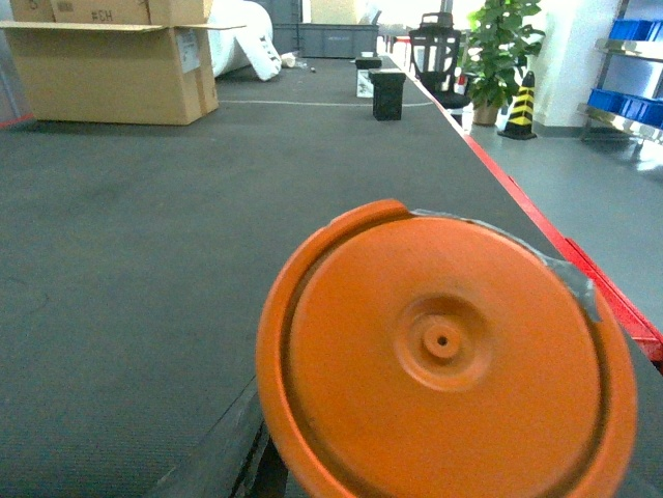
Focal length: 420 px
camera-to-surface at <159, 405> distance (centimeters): 35.6
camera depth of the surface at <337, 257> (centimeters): 7.0
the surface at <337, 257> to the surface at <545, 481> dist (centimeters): 4.8
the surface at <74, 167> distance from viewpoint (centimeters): 86.6
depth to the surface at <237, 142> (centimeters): 103.7
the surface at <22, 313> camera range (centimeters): 45.2
